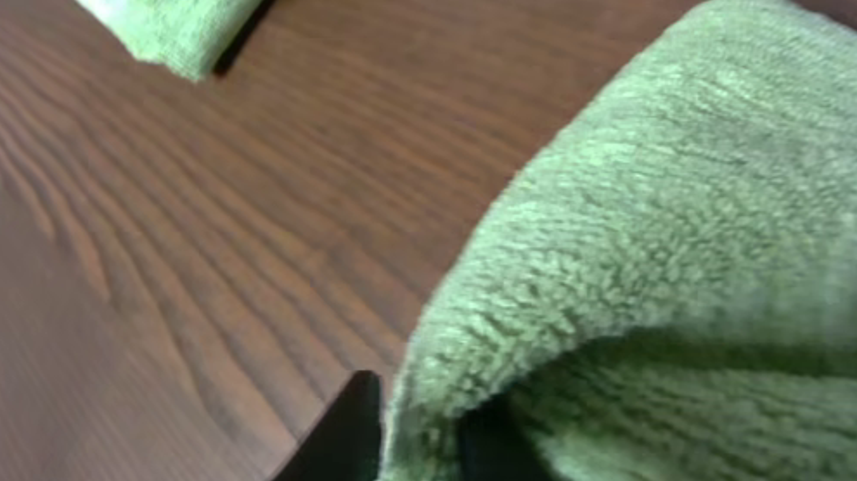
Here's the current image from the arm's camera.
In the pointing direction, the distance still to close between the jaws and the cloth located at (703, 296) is two centimetres.
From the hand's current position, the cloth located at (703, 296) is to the right.
